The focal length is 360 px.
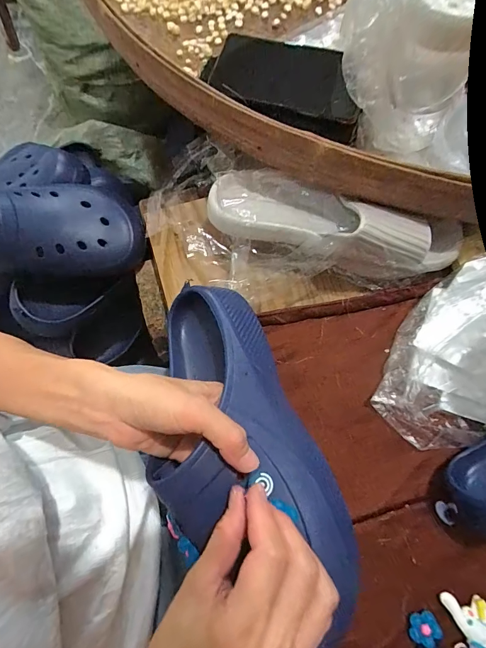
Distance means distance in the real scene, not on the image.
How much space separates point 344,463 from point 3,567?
28.1 centimetres

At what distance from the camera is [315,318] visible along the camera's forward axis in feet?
1.28

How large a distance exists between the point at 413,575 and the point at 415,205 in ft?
1.09

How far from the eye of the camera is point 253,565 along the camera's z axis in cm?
18.6

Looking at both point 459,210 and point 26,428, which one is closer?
point 459,210

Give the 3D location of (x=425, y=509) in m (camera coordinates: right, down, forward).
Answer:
(0.169, 0.173, 0.333)

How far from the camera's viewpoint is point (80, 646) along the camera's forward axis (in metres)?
0.31

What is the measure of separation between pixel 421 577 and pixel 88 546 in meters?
0.30

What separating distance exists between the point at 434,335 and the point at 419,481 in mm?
141

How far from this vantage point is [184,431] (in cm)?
22.4

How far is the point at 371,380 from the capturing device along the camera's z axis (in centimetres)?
37.1

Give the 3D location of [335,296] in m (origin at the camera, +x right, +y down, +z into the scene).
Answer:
(0.105, -0.032, 0.405)

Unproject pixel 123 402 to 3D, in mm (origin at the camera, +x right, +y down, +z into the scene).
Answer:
(-77, 51, 232)

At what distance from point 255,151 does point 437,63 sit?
17.8cm

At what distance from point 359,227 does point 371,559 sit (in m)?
0.30

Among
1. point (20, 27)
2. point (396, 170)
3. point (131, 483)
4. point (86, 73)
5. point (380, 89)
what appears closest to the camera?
point (396, 170)

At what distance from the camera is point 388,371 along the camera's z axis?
0.36 metres

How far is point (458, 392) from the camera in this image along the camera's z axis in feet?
1.16

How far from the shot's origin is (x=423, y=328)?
1.198 feet

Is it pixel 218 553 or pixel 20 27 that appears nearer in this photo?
pixel 218 553

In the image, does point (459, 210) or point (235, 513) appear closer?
point (235, 513)

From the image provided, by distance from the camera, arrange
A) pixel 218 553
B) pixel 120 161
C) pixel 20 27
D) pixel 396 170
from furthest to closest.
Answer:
1. pixel 20 27
2. pixel 120 161
3. pixel 396 170
4. pixel 218 553

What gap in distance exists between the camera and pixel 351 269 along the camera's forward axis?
394mm
